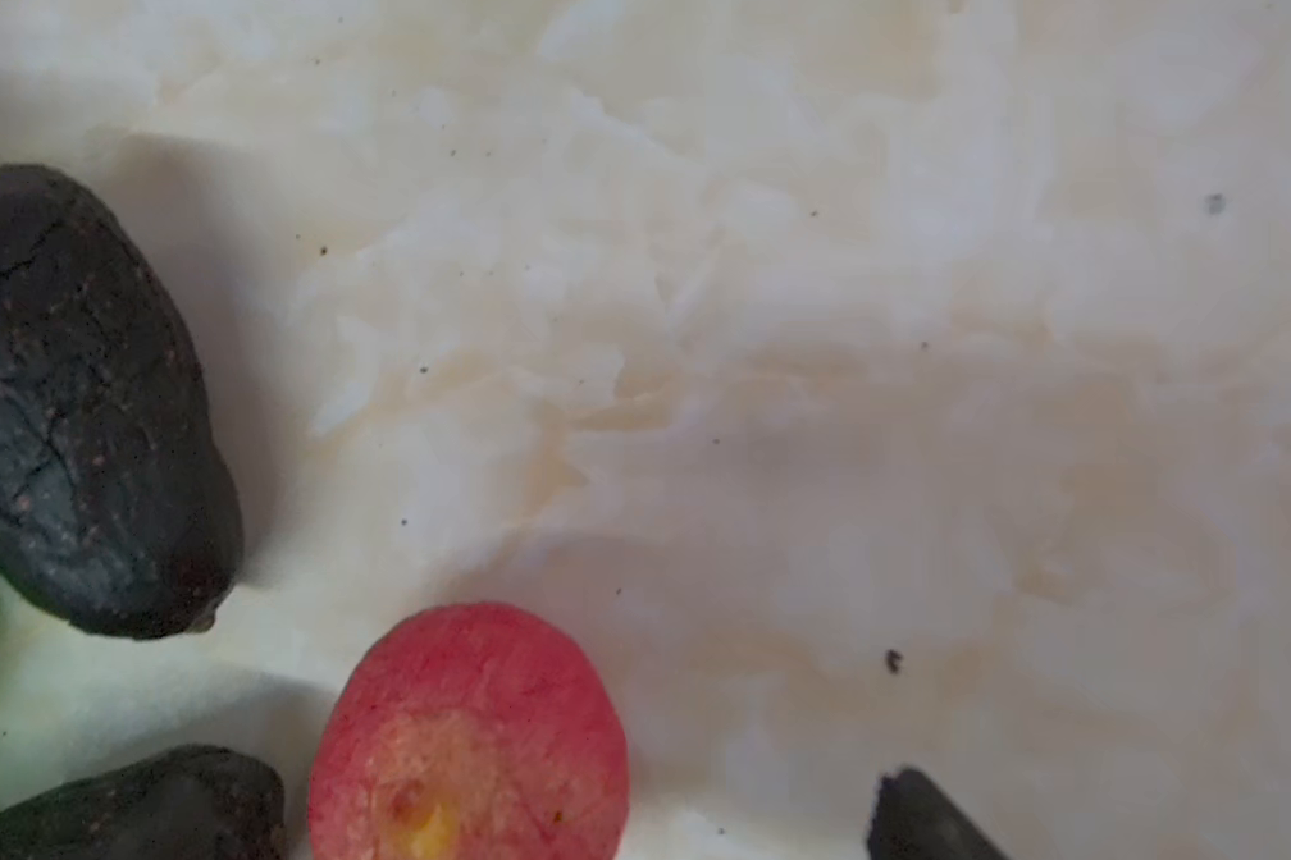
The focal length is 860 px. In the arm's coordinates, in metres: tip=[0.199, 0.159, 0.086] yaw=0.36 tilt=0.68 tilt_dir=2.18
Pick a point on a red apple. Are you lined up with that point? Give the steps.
Red apple: at (469, 771)
Where the gripper would land, going straight down: (575, 727)
Offset right in the picture ≈ -0.014 m
Offset up in the picture ≈ -0.004 m
Picture right, in the arm's axes = (cos(yaw), sin(yaw)) = (cos(0.36), sin(0.36)) = (0.936, 0.352)
Picture up, in the arm's axes = (-sin(yaw), cos(yaw)) = (-0.352, 0.936)
Move = offset right · picture right + offset up · picture up = -0.014 · (0.936, 0.352) + (-0.004) · (-0.352, 0.936) = (-0.012, -0.009) m
New position = tip + move = (0.199, 0.159) + (-0.012, -0.009) = (0.187, 0.150) m
Distance to move = √((-0.012)² + (-0.009)²) = 0.015 m
Lined up (within 0.02 m)? 0.015 < 0.02, so yes
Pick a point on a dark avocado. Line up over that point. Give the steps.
Dark avocado: at (42, 366)
Where the gripper would land, going straight down: (575, 727)
Offset right in the picture ≈ -0.090 m
Offset up in the picture ≈ 0.054 m
Picture right, in the arm's axes = (cos(yaw), sin(yaw)) = (cos(0.36), sin(0.36)) = (0.936, 0.352)
Picture up, in the arm's axes = (-sin(yaw), cos(yaw)) = (-0.352, 0.936)
Move = offset right · picture right + offset up · picture up = -0.090 · (0.936, 0.352) + 0.054 · (-0.352, 0.936) = (-0.103, 0.019) m
New position = tip + move = (0.199, 0.159) + (-0.103, 0.019) = (0.096, 0.178) m
Distance to move = √((-0.103)² + 0.019²) = 0.105 m
Already lined up (within 0.02 m)? 0.105 ≥ 0.02, so no
